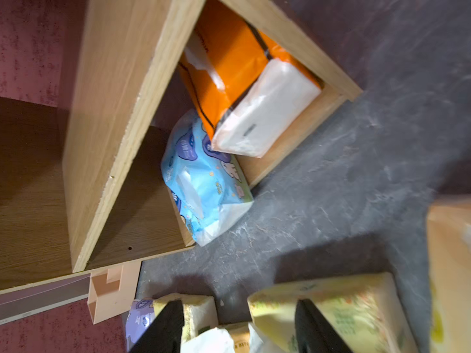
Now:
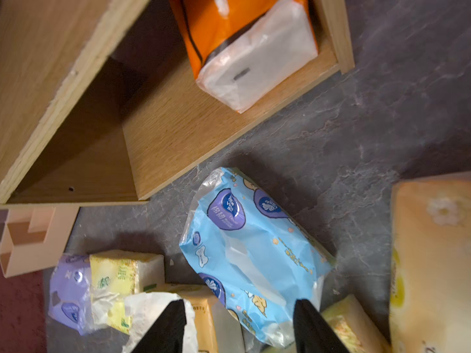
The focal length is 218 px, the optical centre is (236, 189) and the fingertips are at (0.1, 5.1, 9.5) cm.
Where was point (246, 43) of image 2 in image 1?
[246, 106]
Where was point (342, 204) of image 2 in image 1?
[378, 232]
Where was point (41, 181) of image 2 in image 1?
[107, 246]
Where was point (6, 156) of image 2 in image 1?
[80, 237]
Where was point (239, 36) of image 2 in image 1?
[239, 102]
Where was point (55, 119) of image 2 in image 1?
[105, 208]
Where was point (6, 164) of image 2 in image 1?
[80, 243]
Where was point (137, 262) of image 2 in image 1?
[190, 306]
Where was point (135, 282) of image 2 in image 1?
[190, 326]
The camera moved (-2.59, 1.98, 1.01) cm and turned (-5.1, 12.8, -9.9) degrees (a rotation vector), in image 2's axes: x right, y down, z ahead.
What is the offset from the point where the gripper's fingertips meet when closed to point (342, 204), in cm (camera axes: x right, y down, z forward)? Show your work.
In image 1: (378, 232)
Lens distortion: small
Corrected for the turn = (378, 232) rotated by (5.1, -12.8, 9.9) degrees = (309, 226)
Disparity in x = 309 - 342 = -33 px
Pixels from centre = 309 - 236 = 73 px
Depth = (focal length * move right - pixels from centre * move ahead) / disparity = (218 * (-2.59) - 73 * 1.01) / (-33) = (-564.62 - 73.73) / (-33) = -638.35 / (-33) = 19.3 cm
Right of the camera = (x - centre x) * depth / focal length = (342 - 236) * 19.3 / 218 = 9.4 cm
Down from the camera = (y - centre y) * depth / focal length = (204 - 189) * 19.3 / 218 = 1.3 cm
From the fingertips = (right, down, depth) - fingertips = (9.4, 1.3, 19.3) - (0.1, 5.1, 9.5) = (9.3, -3.8, 9.8) cm
Between the fingers? no
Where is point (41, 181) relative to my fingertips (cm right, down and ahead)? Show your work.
In image 1: (107, 246)
Lens distortion: small, but non-square pixels can throw off triangulation
Estimated depth: about 24.1 cm
Right of the camera = (x - centre x) * depth / focal length = (41 - 236) * 24.1 / 218 = -21.6 cm
Down from the camera = (y - centre y) * depth / focal length = (181 - 189) * 24.1 / 218 = -0.9 cm
From the fingertips = (right, down, depth) - fingertips = (-21.6, -0.9, 24.1) - (0.1, 5.1, 9.5) = (-21.7, -6.0, 14.6) cm
Between the fingers? no
